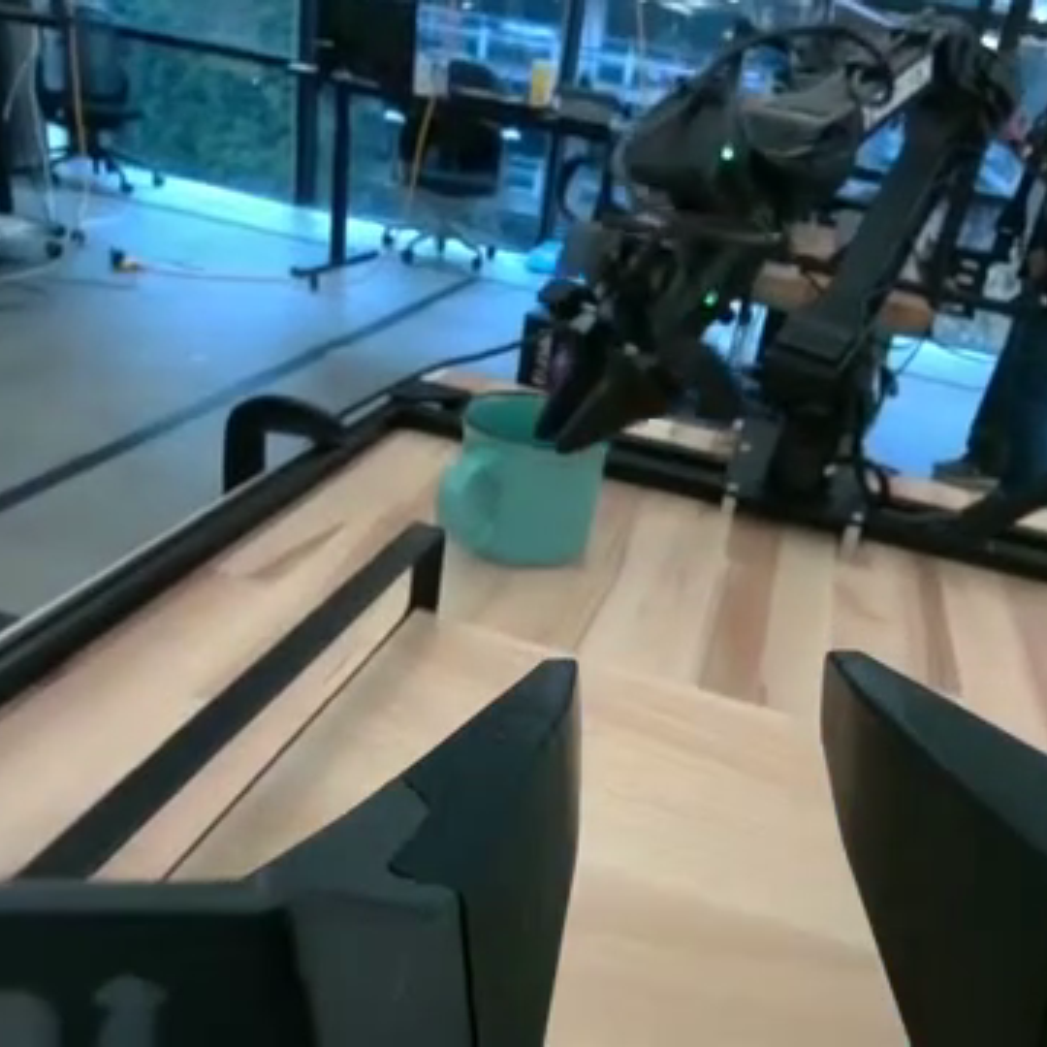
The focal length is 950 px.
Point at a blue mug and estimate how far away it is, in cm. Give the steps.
Pixel: (516, 507)
Endpoints: (458, 462), (598, 502)
Span in the image = sqrt((598 - 458)**2 + (502 - 462)**2) = 146 px
Physical span ~ 10.5 cm
Distance = focal length * physical span / span in the image = 950 * 10.5 / 146 = 68.3 cm
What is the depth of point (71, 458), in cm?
255.5
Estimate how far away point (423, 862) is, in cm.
6.1
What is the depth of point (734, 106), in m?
0.56
